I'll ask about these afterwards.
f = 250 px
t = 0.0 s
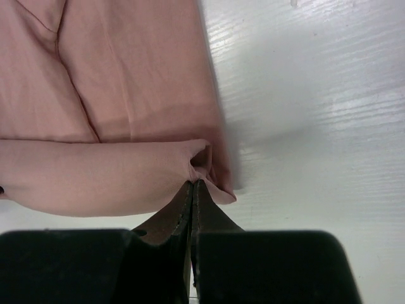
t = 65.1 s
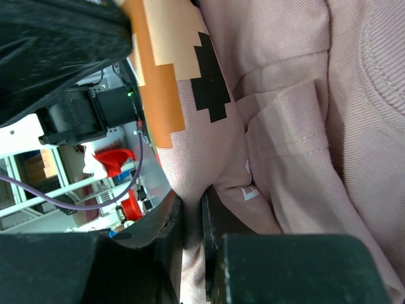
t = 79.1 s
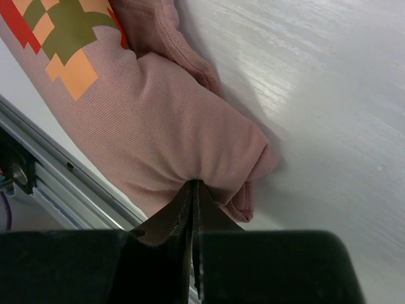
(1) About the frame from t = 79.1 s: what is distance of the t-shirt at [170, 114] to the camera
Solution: About 11.6 centimetres
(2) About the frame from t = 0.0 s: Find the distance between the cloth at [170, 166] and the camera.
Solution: About 16.7 centimetres
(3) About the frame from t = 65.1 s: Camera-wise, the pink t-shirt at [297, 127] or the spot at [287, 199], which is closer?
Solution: The pink t-shirt at [297, 127]
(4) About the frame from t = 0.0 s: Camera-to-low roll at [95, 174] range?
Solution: About 20.2 centimetres
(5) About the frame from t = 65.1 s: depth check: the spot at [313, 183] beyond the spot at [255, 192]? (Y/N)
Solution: N
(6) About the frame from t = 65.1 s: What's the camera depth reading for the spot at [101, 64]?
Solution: About 11.6 centimetres
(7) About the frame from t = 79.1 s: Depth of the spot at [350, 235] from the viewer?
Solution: About 12.9 centimetres
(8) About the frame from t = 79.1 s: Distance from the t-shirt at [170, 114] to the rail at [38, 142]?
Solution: About 22.5 centimetres
